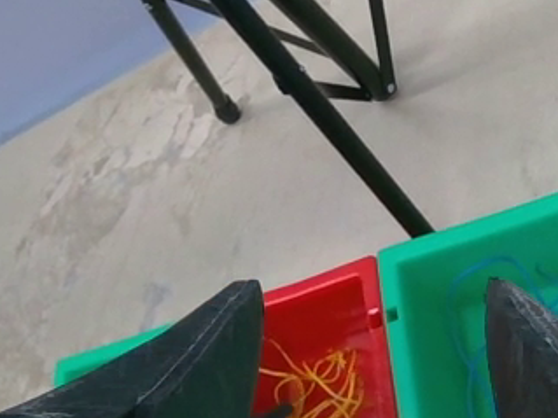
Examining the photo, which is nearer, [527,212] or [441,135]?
[527,212]

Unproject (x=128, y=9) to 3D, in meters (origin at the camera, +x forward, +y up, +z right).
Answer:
(0.675, 0.188, -0.140)

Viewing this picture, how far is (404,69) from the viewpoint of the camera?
18.84 inches

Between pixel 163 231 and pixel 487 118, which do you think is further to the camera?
pixel 163 231

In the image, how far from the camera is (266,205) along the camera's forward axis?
51.2 centimetres

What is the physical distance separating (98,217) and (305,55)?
0.236 metres

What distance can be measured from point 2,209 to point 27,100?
0.402 feet

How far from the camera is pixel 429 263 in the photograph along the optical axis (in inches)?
12.99

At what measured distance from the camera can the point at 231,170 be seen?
0.549 meters

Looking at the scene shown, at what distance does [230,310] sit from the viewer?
12.4 centimetres

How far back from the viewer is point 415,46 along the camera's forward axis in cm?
48.0

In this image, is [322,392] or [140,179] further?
[140,179]

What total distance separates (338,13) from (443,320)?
0.283 metres

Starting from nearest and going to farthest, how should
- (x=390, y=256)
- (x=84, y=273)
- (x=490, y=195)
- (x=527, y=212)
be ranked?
(x=527, y=212) < (x=390, y=256) < (x=490, y=195) < (x=84, y=273)

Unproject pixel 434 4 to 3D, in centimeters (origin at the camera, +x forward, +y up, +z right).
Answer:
(48.2, 14.6, 11.1)

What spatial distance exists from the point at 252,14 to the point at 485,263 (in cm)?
16.1

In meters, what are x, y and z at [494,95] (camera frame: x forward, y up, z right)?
(0.425, 0.073, 0.137)

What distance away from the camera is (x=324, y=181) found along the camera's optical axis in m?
0.486

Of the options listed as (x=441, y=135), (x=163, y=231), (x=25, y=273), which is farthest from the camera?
(x=25, y=273)

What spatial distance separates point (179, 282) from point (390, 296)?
0.246 meters

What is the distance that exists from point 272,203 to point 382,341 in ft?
0.669

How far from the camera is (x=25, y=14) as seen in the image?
2.239 feet

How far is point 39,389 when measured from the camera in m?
0.596
